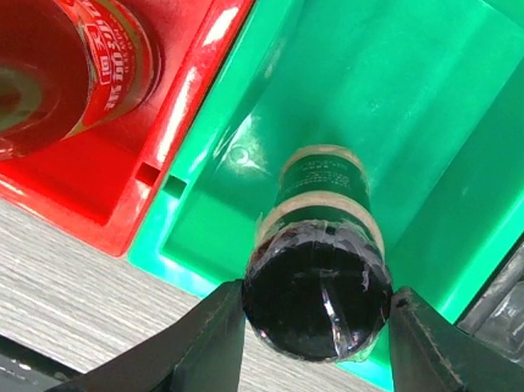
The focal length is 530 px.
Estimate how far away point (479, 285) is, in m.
0.20
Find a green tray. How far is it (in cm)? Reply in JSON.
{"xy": [429, 51], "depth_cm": 24.3}
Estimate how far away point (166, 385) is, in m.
0.08
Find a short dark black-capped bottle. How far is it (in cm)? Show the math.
Position in the image: (318, 281)
Endpoints: (253, 253), (382, 253)
Size in the image = 382 - 253 = 129 px
Physical size ~ 3.4 cm
Distance = focal length * physical size / size in the image = 530 * 3.4 / 129 = 14.0 cm
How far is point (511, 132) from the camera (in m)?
0.22
